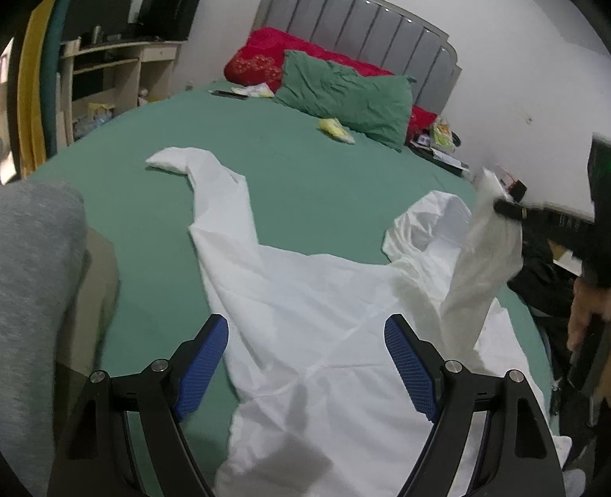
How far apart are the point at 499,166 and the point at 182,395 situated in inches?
95.19

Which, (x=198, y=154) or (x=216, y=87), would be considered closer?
(x=198, y=154)

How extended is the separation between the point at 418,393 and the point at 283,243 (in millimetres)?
255

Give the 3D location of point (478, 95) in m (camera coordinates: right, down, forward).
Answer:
(1.301, -1.162, 1.204)

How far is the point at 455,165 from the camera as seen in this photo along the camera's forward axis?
1.020 meters

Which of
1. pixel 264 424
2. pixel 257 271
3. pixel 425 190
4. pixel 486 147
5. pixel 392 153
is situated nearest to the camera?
pixel 264 424

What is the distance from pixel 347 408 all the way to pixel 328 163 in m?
0.506

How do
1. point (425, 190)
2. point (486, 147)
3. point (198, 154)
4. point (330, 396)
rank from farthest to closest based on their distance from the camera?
point (486, 147) → point (425, 190) → point (198, 154) → point (330, 396)

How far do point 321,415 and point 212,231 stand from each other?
20.9cm

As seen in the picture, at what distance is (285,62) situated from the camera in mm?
910

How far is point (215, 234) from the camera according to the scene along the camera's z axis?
252mm

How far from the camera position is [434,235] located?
1.251 ft

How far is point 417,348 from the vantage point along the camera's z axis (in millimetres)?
81

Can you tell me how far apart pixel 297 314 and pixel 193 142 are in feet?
1.382

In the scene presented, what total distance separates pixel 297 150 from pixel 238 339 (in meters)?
0.484

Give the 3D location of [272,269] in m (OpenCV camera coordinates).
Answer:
(-0.034, 0.021, 0.249)

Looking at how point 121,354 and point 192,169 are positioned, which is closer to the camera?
point 121,354

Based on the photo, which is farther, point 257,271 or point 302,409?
point 257,271

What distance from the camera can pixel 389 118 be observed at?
843 millimetres

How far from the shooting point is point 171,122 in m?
0.476

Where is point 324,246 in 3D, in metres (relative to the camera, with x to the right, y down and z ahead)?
(0.025, -0.003, 0.329)

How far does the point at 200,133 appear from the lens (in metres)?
0.474

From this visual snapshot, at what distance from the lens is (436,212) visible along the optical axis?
34.7 centimetres
